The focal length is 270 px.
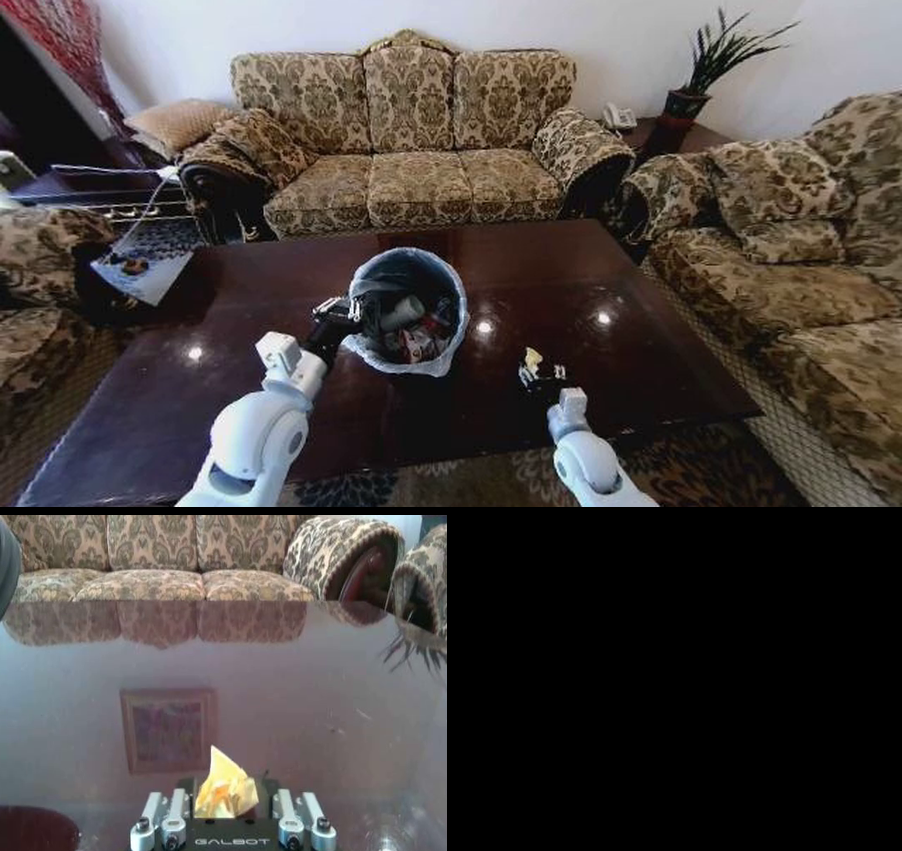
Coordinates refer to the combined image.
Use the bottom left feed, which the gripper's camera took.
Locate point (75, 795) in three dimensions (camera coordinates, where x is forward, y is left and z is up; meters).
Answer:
(0.245, 0.141, -0.079)

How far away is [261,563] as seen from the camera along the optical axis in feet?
5.601

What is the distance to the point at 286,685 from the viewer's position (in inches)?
17.55

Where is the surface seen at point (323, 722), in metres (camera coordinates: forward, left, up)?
(0.365, -0.132, -0.039)

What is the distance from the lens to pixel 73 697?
0.391 metres

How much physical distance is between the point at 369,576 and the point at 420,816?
1202 mm

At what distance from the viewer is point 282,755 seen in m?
0.308

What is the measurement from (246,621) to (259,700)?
0.345 meters

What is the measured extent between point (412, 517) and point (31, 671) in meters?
2.585

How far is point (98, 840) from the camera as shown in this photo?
21.0 centimetres

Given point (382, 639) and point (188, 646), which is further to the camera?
point (382, 639)

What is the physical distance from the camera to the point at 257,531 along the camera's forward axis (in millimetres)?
1669

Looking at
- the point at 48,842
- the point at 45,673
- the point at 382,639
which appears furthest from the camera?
the point at 382,639

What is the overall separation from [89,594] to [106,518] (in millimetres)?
656

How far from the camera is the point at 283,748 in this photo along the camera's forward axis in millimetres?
319

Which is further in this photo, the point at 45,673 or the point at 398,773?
the point at 45,673

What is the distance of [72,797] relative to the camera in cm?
24.3
